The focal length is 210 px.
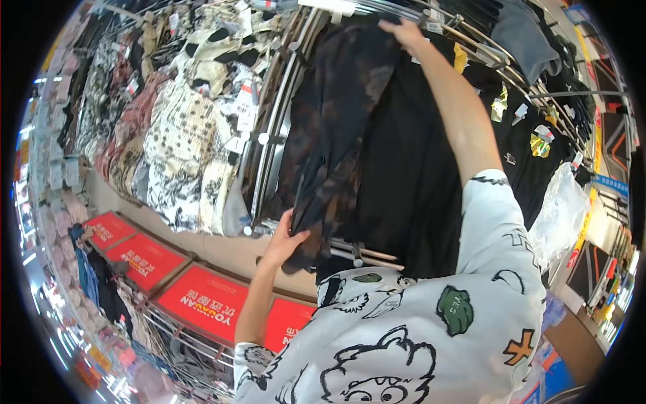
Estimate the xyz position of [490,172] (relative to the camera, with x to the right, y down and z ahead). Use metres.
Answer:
(0.201, -0.032, 0.199)

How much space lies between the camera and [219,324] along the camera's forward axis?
0.967 metres

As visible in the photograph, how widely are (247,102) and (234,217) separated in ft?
0.927

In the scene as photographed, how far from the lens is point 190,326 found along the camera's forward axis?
84.3cm

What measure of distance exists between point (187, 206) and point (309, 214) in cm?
32.7

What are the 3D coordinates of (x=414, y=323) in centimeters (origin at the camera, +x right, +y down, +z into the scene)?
(9.7, 14.3, 19.0)

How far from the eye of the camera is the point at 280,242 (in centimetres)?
43.8

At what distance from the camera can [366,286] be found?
489 millimetres

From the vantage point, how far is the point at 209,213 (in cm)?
47.5

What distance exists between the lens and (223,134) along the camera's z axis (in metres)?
0.445

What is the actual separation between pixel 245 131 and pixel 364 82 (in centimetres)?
29.7

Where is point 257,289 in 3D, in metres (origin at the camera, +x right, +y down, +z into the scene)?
(-0.149, 0.189, 0.381)

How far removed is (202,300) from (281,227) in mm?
1143

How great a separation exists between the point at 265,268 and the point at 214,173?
279mm

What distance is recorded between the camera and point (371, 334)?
0.224 m

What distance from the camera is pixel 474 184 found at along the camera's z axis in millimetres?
207

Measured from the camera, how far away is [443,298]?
0.204 meters

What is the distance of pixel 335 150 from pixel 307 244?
234 mm
